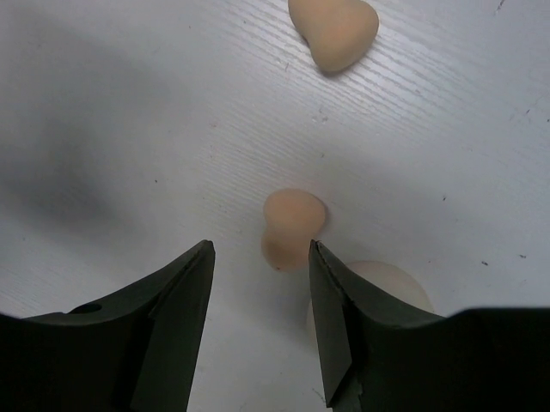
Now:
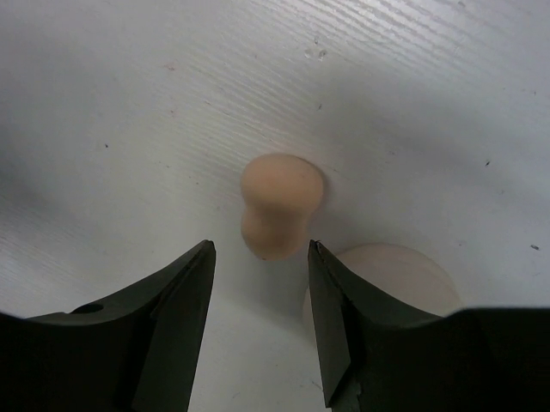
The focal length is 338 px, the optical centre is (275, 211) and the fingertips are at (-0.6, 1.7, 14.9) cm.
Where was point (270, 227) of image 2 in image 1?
[283, 243]
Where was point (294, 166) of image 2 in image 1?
[303, 197]
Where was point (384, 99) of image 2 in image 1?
[368, 151]
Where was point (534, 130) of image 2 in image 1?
[474, 175]
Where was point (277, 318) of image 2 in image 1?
[284, 326]
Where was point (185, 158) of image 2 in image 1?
[218, 192]
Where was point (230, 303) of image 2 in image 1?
[243, 312]
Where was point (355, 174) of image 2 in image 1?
[348, 205]
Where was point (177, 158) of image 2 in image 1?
[211, 191]
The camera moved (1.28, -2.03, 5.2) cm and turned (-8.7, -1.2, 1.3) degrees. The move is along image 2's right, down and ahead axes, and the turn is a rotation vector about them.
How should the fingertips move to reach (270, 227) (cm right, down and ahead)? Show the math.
Same point in image 1: (283, 243)
Lens distortion: small
With the camera's turn undone = (283, 243) rotated by (8.7, 1.2, -1.3) degrees = (290, 191)
Parallax in y = 191 − 227 = -36 px
Pixels from centre = 191 − 211 = -20 px
Depth = (focal length × move down − pixels from centre × move ahead) / parallax = (338 × (-2.03) − (-20) × 5.2) / (-36) = (-686.14 − (-104)) / (-36) = -582.14 / (-36) = 16.2 cm
Right of the camera = (x − centre x) × depth / focal length = (270 − 275) × 16.2 / 338 = -0.2 cm
Down from the camera = (y − centre y) × depth / focal length = (227 − 211) × 16.2 / 338 = 0.8 cm
Offset = (right, down, depth) − fingertips = (-0.2, 0.8, 16.2) − (-0.6, 1.7, 14.9) = (0.4, -0.9, 1.3) cm
If I closed now, would that point be between the fingertips? maybe
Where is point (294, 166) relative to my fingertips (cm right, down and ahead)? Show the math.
Same point in image 1: (303, 197)
Lens distortion: small
With the camera's turn undone = (303, 197) rotated by (8.7, 1.2, -1.3) degrees = (310, 144)
Parallax in y = 144 − 166 = -22 px
Pixels from centre = 144 − 211 = -67 px
Depth = (focal length × move down − pixels from centre × move ahead) / parallax = (338 × (-2.03) − (-67) × 5.2) / (-22) = (-686.14 − (-348.4)) / (-22) = -337.74 / (-22) = 15.4 cm
Right of the camera = (x − centre x) × depth / focal length = (294 − 275) × 15.4 / 338 = 0.9 cm
Down from the camera = (y − centre y) × depth / focal length = (166 − 211) × 15.4 / 338 = -2.1 cm
Offset = (right, down, depth) − fingertips = (0.9, -2.1, 15.4) − (-0.6, 1.7, 14.9) = (1.5, -3.8, 0.5) cm
If I closed now, would that point be between the fingertips? no
